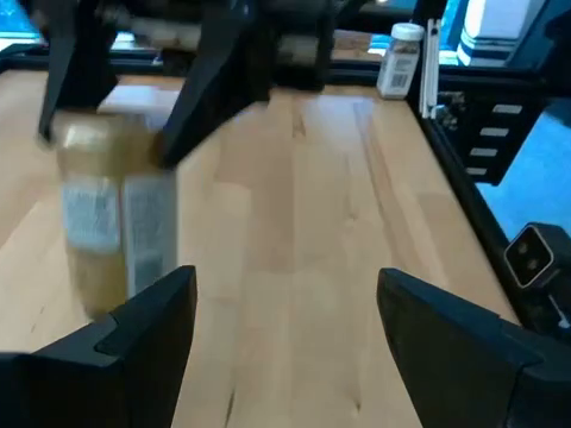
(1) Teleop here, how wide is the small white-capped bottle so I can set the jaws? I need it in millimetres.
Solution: 51 mm
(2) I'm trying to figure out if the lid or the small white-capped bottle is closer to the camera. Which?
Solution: the lid
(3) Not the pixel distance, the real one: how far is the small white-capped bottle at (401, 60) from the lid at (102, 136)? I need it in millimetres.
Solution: 558 mm
